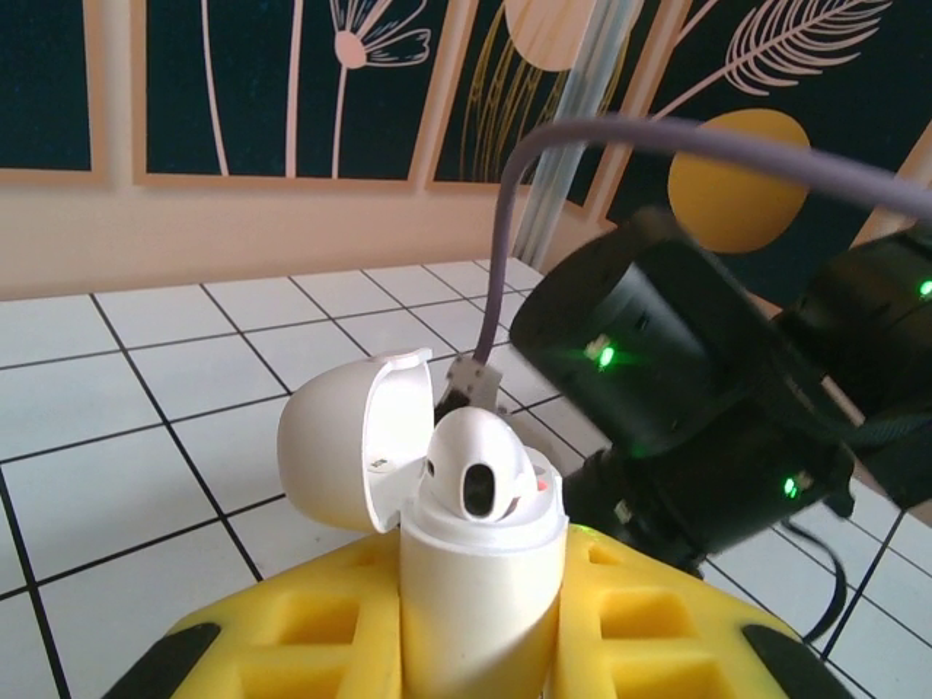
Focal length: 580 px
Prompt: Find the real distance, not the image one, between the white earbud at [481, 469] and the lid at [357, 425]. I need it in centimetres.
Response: About 1.5 centimetres, straight-line.

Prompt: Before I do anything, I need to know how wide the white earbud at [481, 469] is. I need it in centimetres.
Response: Close to 1.2 centimetres.

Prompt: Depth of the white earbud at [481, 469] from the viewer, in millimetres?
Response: About 67 millimetres from the camera.

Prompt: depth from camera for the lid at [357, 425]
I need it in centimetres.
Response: 6.7 centimetres or so.

